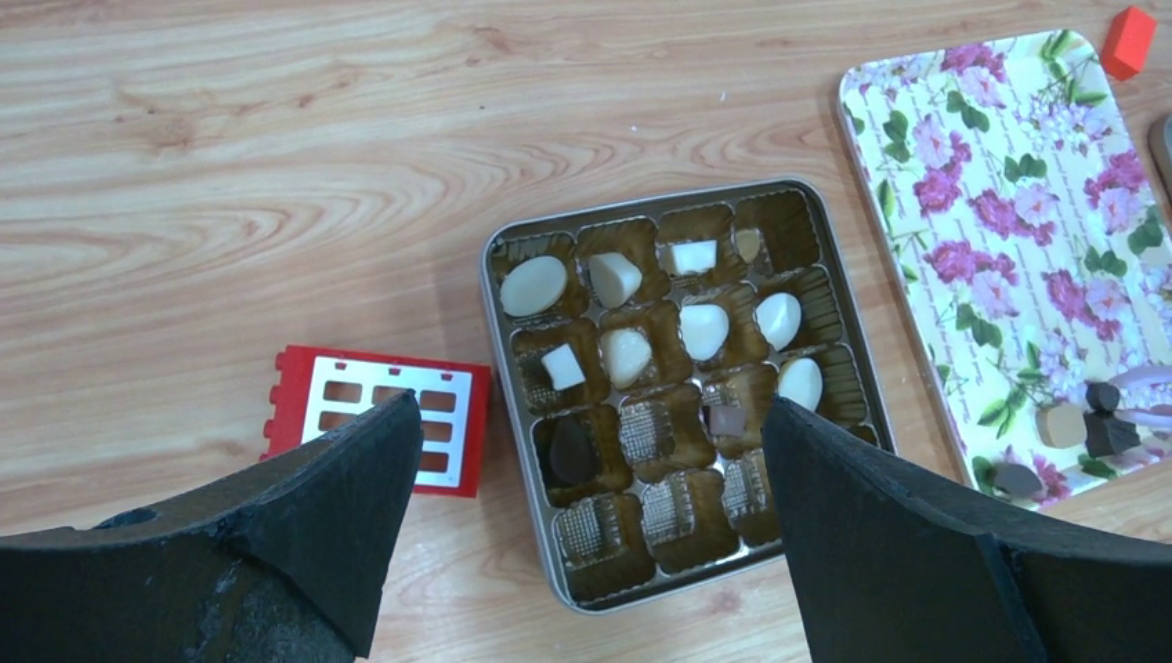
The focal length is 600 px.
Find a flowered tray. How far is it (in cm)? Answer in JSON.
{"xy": [1002, 169], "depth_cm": 40.3}
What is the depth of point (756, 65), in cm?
38.6
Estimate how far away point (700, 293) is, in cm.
32.8
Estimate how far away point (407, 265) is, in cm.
32.5
